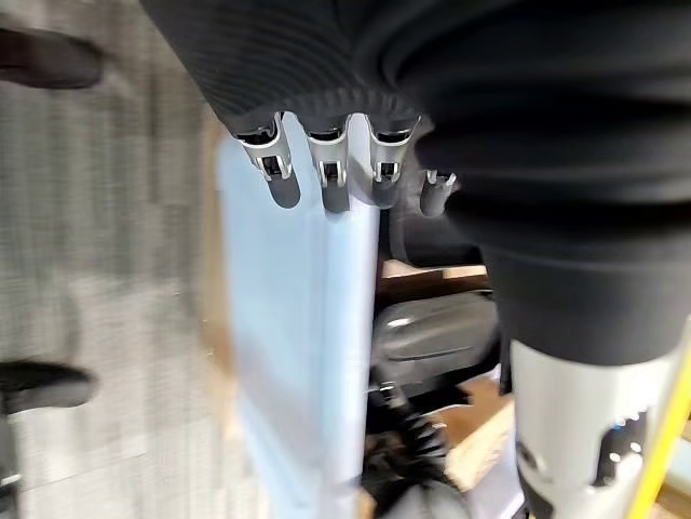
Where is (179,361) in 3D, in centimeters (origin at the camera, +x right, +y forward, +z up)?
(-33.2, 65.1, -15.9)

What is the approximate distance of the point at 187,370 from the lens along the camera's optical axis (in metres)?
0.662

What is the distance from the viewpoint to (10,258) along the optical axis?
48.2cm

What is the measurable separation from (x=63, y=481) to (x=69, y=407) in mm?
153

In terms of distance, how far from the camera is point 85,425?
1.930 ft

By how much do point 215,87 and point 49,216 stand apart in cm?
58.8

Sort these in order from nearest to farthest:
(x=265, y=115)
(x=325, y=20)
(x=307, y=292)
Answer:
(x=325, y=20) → (x=265, y=115) → (x=307, y=292)

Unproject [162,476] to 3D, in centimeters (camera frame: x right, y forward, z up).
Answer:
(-38.6, 68.8, -40.1)

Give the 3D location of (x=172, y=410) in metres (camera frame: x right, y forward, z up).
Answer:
(-0.355, 0.667, -0.259)

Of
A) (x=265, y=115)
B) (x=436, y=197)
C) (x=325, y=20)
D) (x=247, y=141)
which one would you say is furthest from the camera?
(x=436, y=197)

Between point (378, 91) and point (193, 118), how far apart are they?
0.607m

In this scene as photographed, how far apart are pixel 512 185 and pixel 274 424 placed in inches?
13.11

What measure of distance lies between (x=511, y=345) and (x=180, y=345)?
2.254 ft

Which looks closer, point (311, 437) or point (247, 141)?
point (247, 141)

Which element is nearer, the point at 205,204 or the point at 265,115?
the point at 265,115

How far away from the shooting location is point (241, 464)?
2.588 ft

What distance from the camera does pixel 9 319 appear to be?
19.59 inches

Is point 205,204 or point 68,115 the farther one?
point 205,204

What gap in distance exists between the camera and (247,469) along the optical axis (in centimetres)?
80.3

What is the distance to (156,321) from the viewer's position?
0.610 m

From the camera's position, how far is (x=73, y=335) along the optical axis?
1.794 ft

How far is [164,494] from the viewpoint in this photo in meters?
0.698

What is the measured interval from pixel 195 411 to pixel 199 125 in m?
0.546
